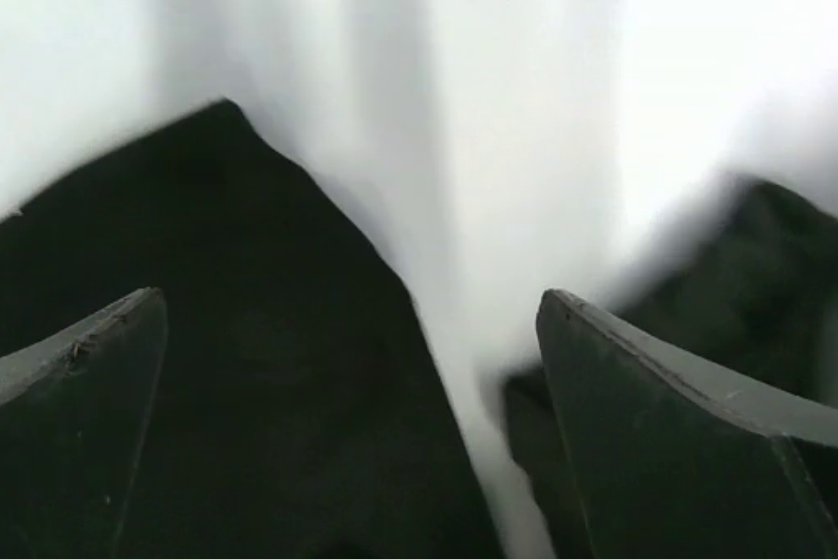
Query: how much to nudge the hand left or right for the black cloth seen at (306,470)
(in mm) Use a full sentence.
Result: To line the gripper up with the black cloth seen at (306,470), it needs to move 16 millimeters to the left.
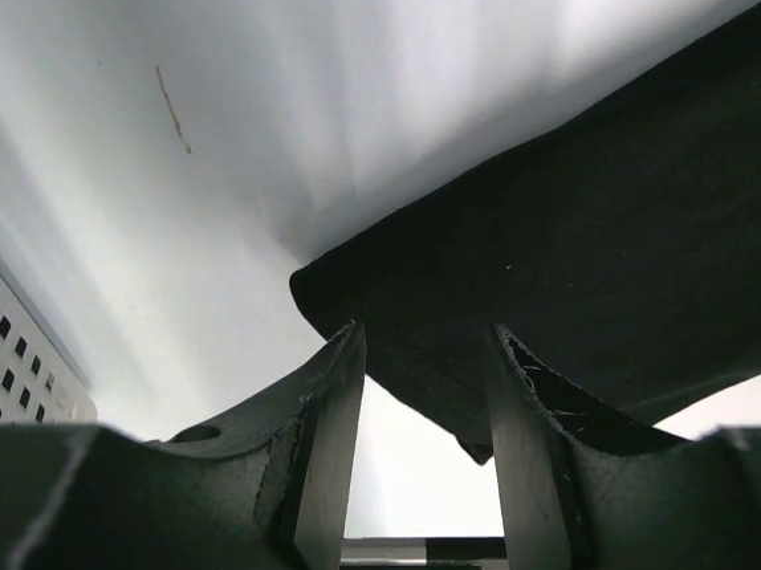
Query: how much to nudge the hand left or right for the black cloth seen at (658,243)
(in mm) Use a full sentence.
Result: To line the gripper up with the black cloth seen at (658,243), it needs to move 75 millimeters to the right.
